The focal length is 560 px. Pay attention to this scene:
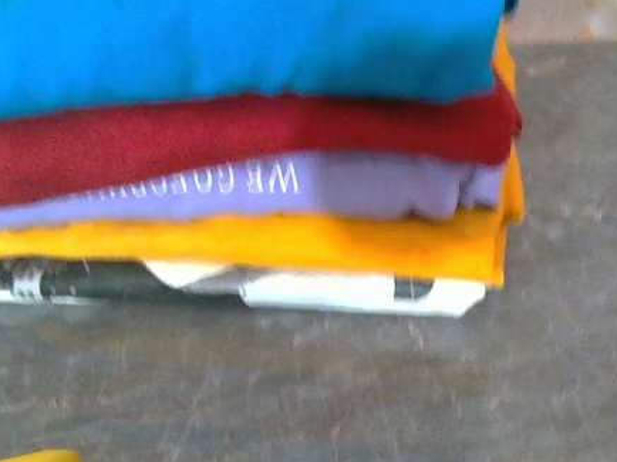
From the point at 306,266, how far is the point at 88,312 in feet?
0.357

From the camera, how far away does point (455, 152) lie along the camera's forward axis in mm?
172

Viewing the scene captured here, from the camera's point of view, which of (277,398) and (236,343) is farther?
(236,343)

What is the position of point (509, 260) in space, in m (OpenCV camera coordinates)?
(0.087, 0.013, 0.236)

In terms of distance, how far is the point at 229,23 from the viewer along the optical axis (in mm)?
158

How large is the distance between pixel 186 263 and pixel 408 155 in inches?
4.08

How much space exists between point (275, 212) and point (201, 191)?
28 mm

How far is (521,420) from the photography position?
17.5cm

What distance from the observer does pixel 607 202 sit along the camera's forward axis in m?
0.257

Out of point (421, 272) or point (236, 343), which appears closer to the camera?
point (421, 272)

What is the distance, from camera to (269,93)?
17.3cm

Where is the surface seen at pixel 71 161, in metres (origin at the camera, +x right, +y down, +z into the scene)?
(-0.082, -0.024, 0.200)

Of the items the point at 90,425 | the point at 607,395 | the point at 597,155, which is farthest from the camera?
the point at 597,155

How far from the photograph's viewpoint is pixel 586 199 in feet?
0.857

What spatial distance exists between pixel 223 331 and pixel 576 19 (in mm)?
359

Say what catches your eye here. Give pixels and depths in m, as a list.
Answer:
- red shirt (182, 144): 0.188 m
- teal shirt (211, 16): 0.159 m

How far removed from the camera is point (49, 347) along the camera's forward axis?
0.790ft

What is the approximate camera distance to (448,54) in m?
0.148
